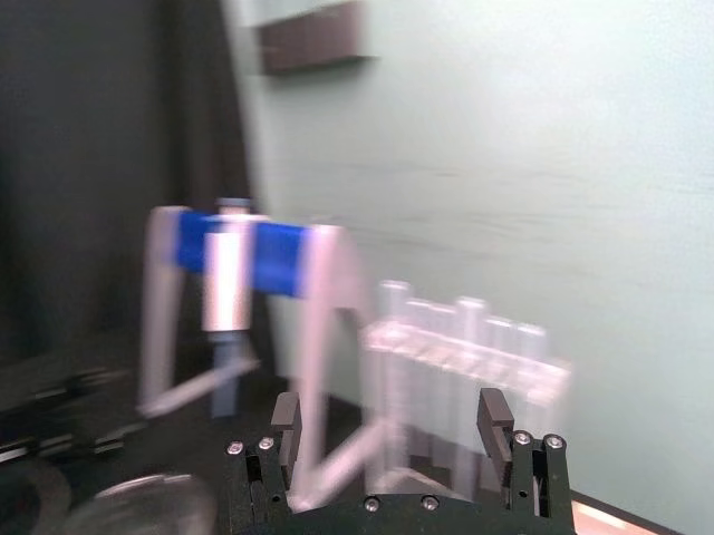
### What depth does the camera see the point at column 117, row 329 at, in centimeters? Leave out the unit.
86.2

### What depth does the camera see the point at column 526, row 309 at, in centimeters? Leave out the unit.
72.2

### What depth does the camera see the point at column 441, row 206 at, in centimeters? Leave out the unit.
75.6

### What depth does the camera see the point at column 263, row 307 at, in centimeters? Leave out the unit.
101.3

### What depth does the camera see the point at column 499, row 162 at, in centimeters? Leave out the unit.
67.6

### What depth does the camera see the point at column 605, row 315 at, in centimeters? Leave out the unit.
65.3

### The point at column 499, row 162 and the point at column 605, row 315: distance, in centimeters? Leave out the unit.
28.1

### What depth does the camera see the point at column 442, row 468 at, in centimeters? Leave out the unit.
47.3

